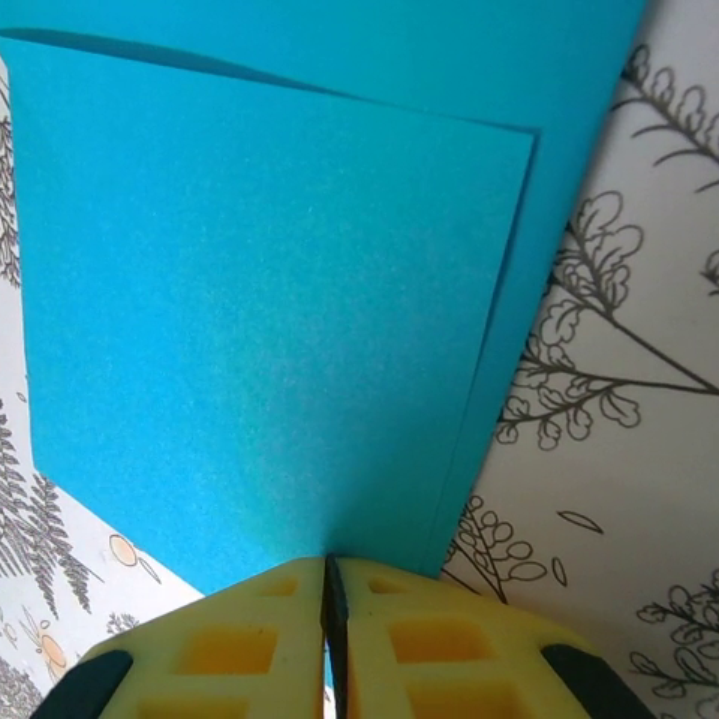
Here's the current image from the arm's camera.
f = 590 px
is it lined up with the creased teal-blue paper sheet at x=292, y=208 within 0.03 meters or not Nope.
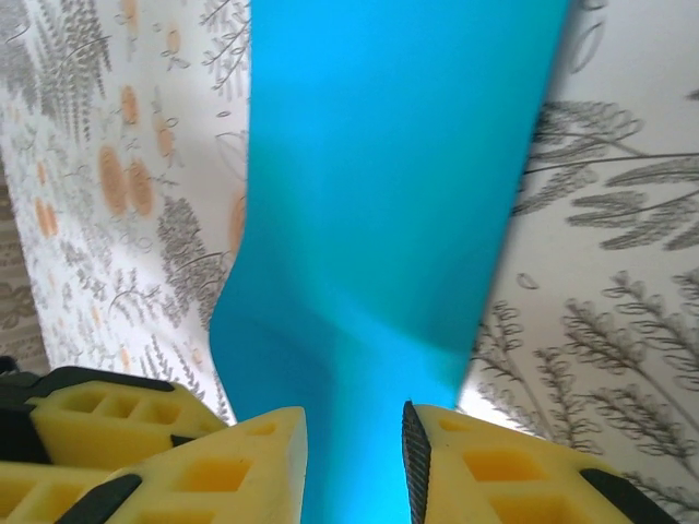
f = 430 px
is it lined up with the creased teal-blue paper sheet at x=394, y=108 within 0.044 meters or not Nope.
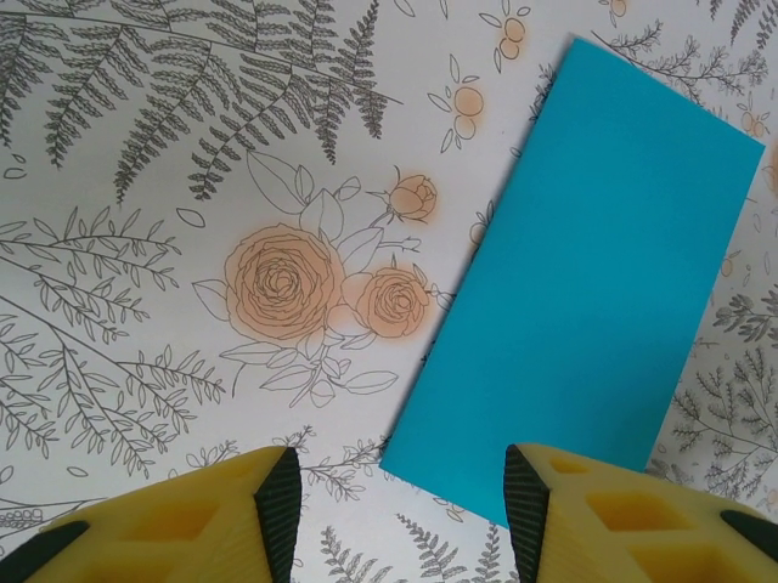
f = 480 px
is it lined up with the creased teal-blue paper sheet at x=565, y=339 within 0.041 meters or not Nope.
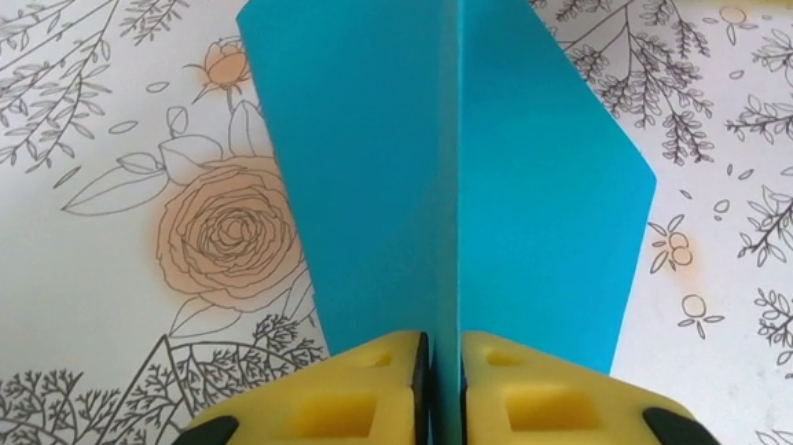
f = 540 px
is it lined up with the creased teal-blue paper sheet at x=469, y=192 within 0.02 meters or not Yep.
